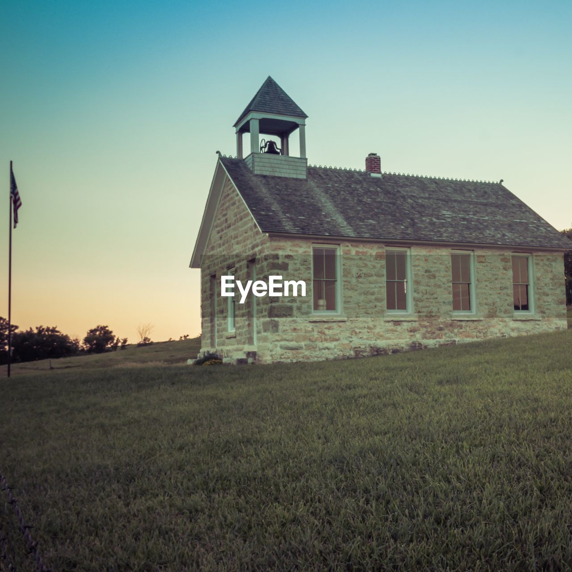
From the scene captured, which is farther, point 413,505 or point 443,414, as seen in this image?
point 443,414

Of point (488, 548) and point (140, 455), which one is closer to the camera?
point (488, 548)

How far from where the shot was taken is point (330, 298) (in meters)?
19.0

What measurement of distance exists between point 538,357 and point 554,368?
1673mm

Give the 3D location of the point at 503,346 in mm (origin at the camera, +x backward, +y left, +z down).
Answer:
(-15609, -5654, 1563)

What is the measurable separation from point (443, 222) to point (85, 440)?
640 inches

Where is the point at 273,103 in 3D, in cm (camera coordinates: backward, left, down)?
(-2203, 45, -672)

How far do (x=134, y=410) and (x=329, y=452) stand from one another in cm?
533

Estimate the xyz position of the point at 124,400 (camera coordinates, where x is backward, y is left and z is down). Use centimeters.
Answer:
(-1162, 312, 222)

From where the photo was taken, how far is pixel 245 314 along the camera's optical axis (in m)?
20.0

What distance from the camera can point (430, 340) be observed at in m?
19.9

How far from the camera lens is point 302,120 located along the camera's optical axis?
2211 cm

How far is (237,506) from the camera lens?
5.16m

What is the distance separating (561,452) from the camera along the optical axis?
5.63m

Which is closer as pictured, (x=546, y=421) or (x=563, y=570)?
(x=563, y=570)

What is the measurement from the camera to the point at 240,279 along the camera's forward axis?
20.4 m

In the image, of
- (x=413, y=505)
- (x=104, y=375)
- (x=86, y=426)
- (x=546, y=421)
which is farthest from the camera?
(x=104, y=375)

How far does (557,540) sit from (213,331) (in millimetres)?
19685

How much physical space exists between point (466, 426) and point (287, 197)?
47.4 ft

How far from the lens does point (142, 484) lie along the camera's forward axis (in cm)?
598

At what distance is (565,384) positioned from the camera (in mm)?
8805

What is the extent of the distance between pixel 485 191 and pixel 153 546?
23.7 metres

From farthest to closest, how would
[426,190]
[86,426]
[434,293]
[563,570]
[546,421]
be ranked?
[426,190]
[434,293]
[86,426]
[546,421]
[563,570]
